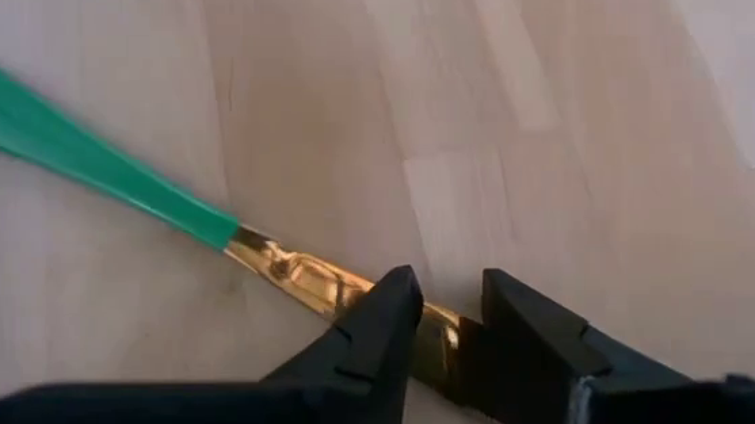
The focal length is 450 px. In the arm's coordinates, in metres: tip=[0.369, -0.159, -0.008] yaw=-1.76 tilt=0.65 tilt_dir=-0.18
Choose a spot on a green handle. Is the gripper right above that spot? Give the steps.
Green handle: at (23, 126)
Where the gripper would land: (452, 289)
Gap right in the picture ≈ -0.105 m
Gap up in the picture ≈ 0.038 m
Picture right, in the arm's axes = (cos(yaw), sin(yaw)) = (cos(-1.76), sin(-1.76)) = (-0.188, -0.982)
Picture up, in the arm's axes = (-sin(yaw), cos(yaw)) = (0.982, -0.188)
Move = gap right × picture right + gap up × picture up = -0.105 × (-0.188, -0.982) + 0.038 × (0.982, -0.188) = (0.057, 0.096) m
New position = tip + move = (0.369, -0.159) + (0.057, 0.096) = (0.426, -0.063) m
Distance to move = √(0.057² + 0.096²) = 0.112 m
Lined up (within 0.02 m)? 0.112 ≥ 0.02, so no
